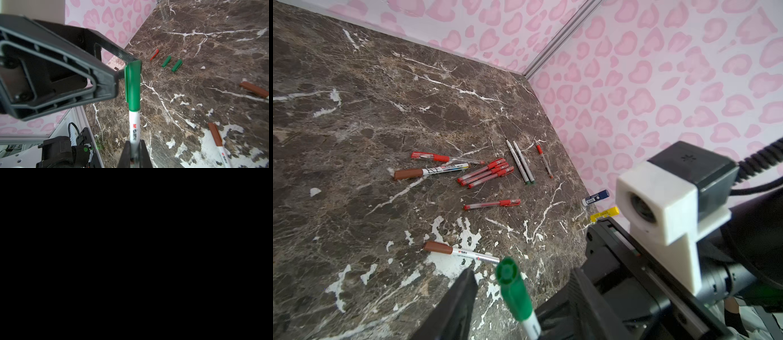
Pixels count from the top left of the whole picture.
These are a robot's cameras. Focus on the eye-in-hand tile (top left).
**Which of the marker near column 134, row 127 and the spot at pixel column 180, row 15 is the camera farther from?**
spot at pixel column 180, row 15

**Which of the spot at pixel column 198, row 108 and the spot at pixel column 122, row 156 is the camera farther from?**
spot at pixel column 198, row 108

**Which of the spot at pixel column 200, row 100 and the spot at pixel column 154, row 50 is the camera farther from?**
spot at pixel column 154, row 50

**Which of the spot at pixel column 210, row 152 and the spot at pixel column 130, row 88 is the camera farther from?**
spot at pixel column 210, row 152

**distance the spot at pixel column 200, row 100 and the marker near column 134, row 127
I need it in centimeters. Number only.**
23.0

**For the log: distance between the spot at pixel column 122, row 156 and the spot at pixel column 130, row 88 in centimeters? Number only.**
4.8

